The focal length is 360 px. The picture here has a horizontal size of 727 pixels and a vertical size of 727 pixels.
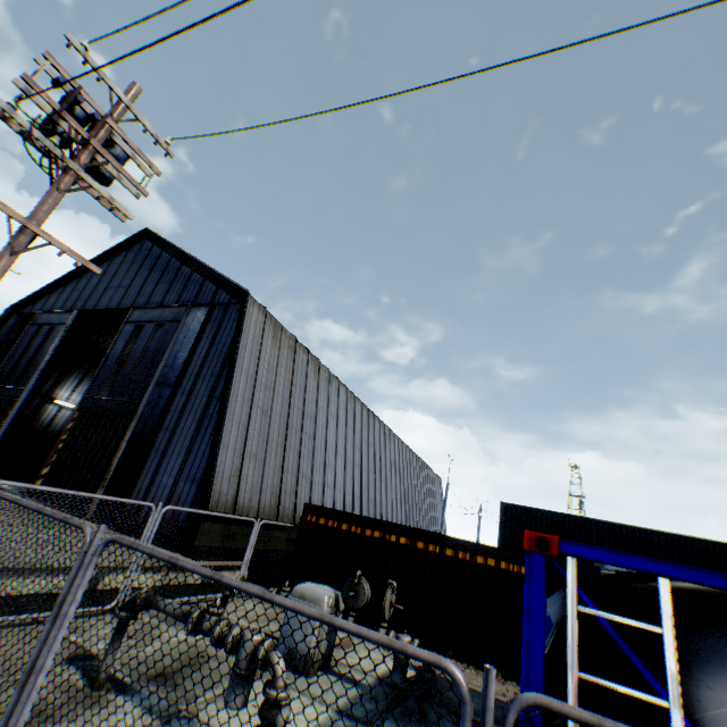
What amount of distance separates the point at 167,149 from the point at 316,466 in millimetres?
16372

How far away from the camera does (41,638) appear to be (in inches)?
132

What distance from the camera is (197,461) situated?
14.3m

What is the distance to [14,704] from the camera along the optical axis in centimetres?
317

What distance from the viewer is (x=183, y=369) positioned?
55.1 feet

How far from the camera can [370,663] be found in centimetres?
816

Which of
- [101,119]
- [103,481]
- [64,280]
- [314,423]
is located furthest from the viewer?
[64,280]

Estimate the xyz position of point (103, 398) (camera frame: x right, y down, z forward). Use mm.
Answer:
(-12831, 1713, 17969)

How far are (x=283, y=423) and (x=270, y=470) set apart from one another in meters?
2.50

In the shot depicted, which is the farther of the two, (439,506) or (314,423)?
(439,506)

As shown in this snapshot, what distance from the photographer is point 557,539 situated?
2.56 m

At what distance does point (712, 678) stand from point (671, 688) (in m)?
0.29

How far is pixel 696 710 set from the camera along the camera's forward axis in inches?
81.3

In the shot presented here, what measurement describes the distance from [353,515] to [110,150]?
1185cm

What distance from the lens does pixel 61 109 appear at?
630cm

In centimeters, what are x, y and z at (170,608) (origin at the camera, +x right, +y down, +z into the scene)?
(-267, 339, 504)

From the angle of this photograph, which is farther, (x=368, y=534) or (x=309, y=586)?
(x=368, y=534)

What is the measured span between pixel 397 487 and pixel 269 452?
66.9ft

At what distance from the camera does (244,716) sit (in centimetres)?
514

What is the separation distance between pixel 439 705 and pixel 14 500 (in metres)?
7.85

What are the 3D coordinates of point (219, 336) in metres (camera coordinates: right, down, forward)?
(-6.78, -1.26, 17.16)

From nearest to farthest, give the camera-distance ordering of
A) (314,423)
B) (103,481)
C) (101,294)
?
1. (103,481)
2. (314,423)
3. (101,294)

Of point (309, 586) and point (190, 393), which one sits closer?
point (309, 586)
